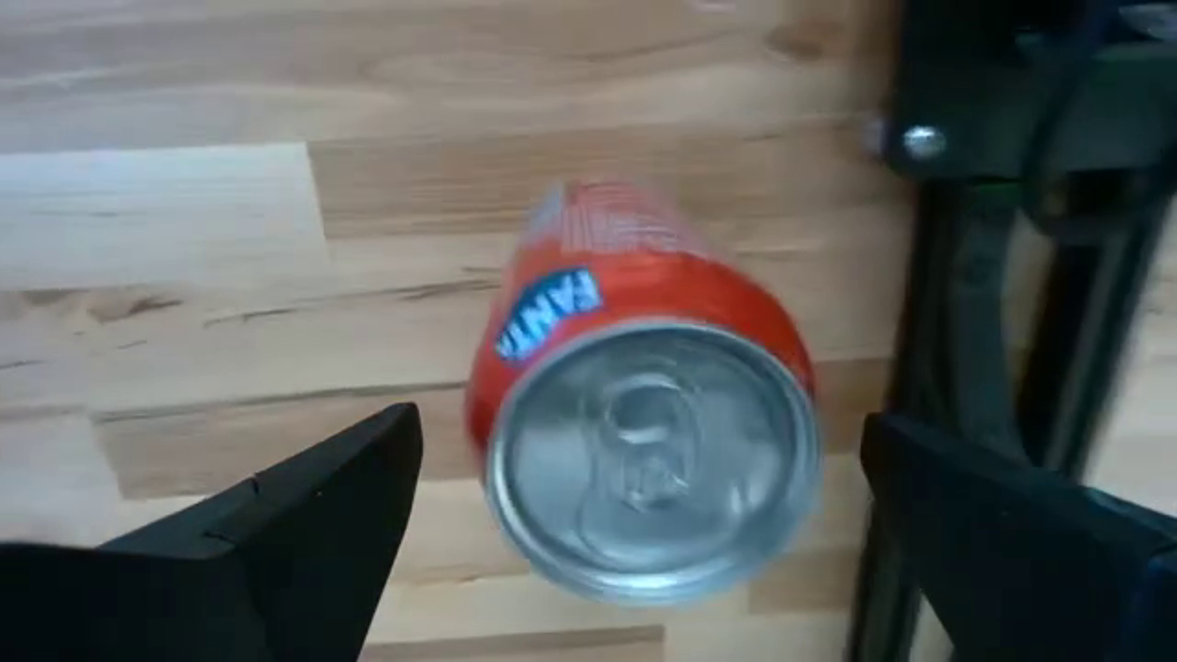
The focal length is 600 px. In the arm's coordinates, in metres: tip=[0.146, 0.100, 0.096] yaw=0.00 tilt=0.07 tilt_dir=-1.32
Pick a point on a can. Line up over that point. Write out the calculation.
Can: at (644, 422)
Where the gripper would land: (654, 433)
Offset right in the image ≈ -0.002 m
Offset up in the image ≈ 0.008 m
Image right, in the arm's axes = (cos(yaw), sin(yaw)) = (cos(0.00), sin(0.00)) = (1.000, 0.000)
Image up, in the arm's axes = (-sin(yaw), cos(yaw)) = (0.000, 1.000)
Move = offset right × image right + offset up × image up = -0.002 × (1.000, 0.000) + 0.008 × (0.000, 1.000) = (-0.002, 0.008) m
Target = tip + move = (0.146, 0.100) + (-0.002, 0.008) = (0.144, 0.108) m
Length of the move = √((-0.002)² + 0.008²) = 0.008 m
Lined up already (within 0.02 m)? 0.008 < 0.02, so yes
